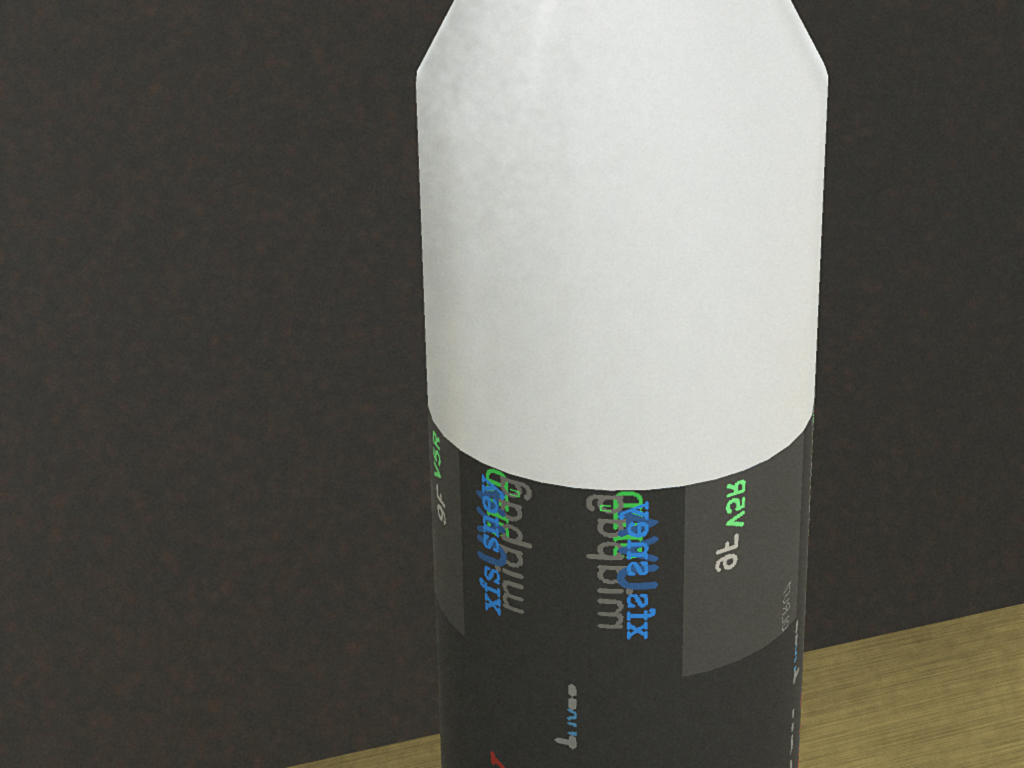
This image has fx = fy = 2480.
What's the as-the-crow-flies distance from the spot at column 693, row 493 to the spot at column 614, row 592?
A: 14 millimeters
B: 29 millimeters
B
Which one is farther, camera-wise: the spot at column 693, row 493 or the spot at column 899, row 559?
A: the spot at column 899, row 559
B: the spot at column 693, row 493
A
What's the distance from my viewpoint to the spot at column 754, row 387?
A: 334 millimeters
B: 528 millimeters
C: 211 millimeters
B
If I'm looking through this camera, how far away is the spot at column 790, row 128?
A: 507 millimeters
B: 278 millimeters
A
From where this photo was taken, how far away is the spot at column 764, row 657?
A: 1106 millimeters
B: 4254 millimeters
C: 564 millimeters
D: 2169 millimeters
C
Is it the spot at column 614, row 592 or the spot at column 324, row 695 that's closer to the camera?
A: the spot at column 614, row 592
B: the spot at column 324, row 695
A
